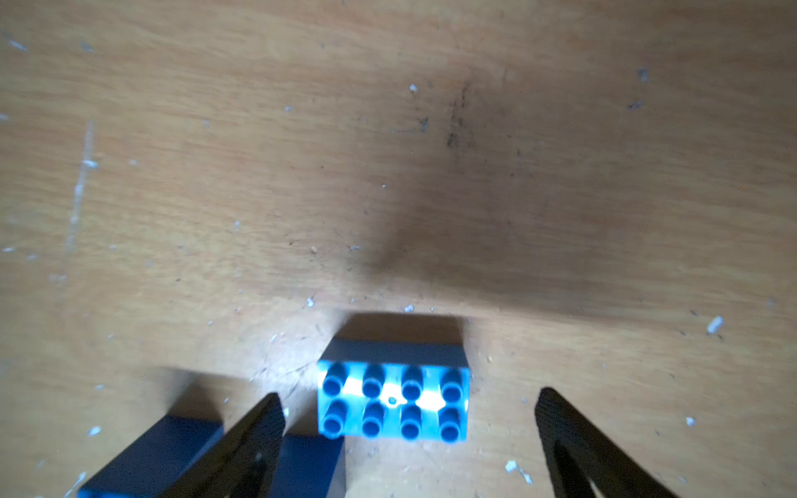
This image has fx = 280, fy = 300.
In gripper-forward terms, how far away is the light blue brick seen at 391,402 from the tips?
About 1.4 cm.
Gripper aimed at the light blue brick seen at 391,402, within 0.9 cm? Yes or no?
No.
